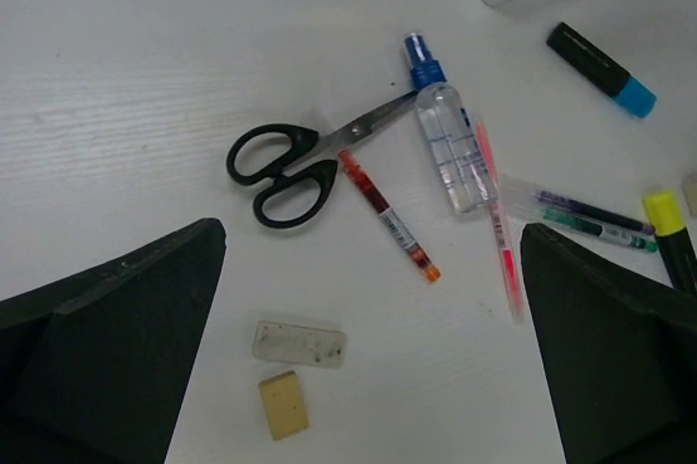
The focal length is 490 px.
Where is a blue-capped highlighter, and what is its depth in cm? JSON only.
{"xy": [591, 63], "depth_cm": 39.3}
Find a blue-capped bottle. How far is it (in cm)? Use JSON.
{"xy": [469, 185], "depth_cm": 33.3}
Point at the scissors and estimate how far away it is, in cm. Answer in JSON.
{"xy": [307, 142], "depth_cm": 30.8}
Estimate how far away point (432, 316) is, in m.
0.33
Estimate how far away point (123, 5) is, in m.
0.30
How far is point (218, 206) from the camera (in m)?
0.30
